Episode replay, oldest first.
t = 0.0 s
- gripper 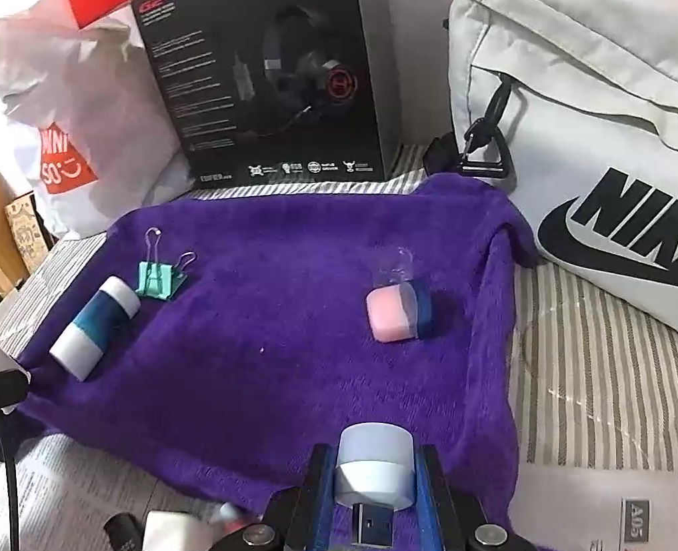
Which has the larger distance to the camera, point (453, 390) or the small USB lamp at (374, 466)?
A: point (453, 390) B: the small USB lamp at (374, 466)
A

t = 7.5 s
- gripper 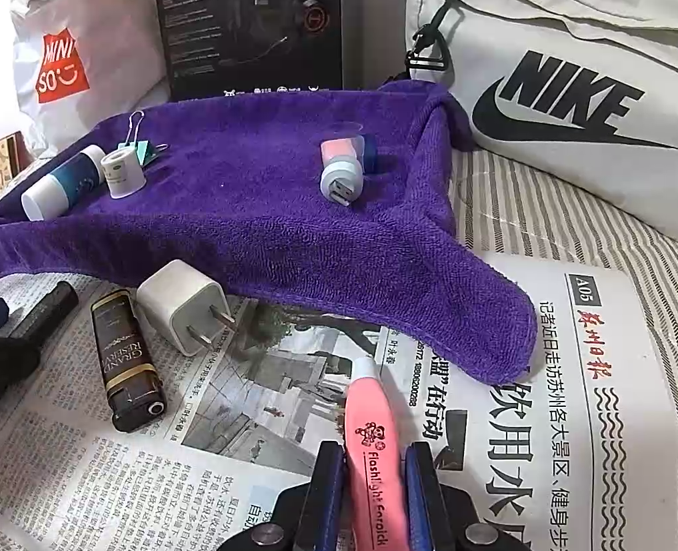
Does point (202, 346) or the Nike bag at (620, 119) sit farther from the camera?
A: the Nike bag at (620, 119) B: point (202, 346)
A

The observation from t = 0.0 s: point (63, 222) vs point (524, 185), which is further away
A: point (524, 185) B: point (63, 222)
B

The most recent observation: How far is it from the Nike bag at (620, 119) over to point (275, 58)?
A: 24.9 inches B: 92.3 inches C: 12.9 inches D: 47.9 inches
C

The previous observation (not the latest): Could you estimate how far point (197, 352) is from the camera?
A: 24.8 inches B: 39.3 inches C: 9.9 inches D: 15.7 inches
C

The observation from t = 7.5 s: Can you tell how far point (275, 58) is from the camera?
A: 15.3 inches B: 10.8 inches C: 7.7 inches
A

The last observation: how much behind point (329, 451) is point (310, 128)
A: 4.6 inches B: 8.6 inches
B

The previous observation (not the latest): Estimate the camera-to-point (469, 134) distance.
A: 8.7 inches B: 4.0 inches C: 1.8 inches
A

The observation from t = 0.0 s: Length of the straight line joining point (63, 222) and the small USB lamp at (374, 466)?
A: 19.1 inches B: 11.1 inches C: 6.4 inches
A

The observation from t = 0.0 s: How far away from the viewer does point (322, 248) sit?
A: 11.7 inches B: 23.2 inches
A

